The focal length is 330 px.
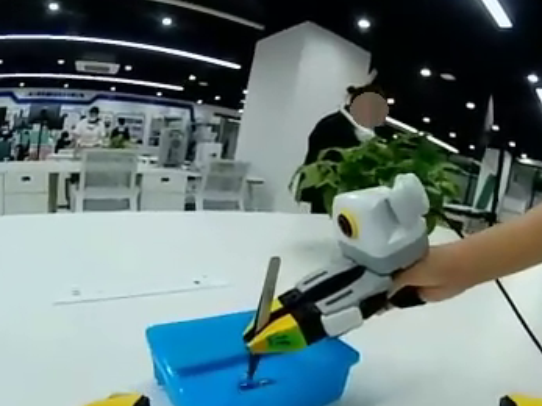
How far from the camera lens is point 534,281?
793mm

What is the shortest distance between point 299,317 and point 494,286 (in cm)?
71.7

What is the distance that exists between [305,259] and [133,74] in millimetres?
5943

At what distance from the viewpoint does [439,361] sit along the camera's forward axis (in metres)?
0.340

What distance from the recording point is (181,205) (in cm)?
269.0

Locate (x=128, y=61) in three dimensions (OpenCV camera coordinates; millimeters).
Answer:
(-2606, -2586, 5176)

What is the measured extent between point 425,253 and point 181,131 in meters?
3.413

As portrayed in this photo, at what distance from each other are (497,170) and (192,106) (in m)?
5.395

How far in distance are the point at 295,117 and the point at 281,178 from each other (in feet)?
2.127

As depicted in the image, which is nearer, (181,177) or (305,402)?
(305,402)

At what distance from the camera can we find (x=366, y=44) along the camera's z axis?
3700 millimetres

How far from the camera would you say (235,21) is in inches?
143.02

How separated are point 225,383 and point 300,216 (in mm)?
1079

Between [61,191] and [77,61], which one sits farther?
[77,61]

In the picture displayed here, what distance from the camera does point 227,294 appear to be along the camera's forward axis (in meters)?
0.488

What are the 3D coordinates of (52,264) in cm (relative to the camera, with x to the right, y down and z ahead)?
(-39.3, 9.0, 48.4)

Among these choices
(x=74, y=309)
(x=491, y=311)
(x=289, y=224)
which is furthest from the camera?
(x=289, y=224)

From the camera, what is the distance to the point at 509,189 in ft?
14.746

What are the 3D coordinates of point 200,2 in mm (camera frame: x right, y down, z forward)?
(-900, -2366, 3304)

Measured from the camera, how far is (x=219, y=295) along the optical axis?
47.9cm

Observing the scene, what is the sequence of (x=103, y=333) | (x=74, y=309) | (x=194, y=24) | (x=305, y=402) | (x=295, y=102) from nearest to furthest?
(x=305, y=402), (x=103, y=333), (x=74, y=309), (x=295, y=102), (x=194, y=24)

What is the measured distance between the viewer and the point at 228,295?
48.4 centimetres
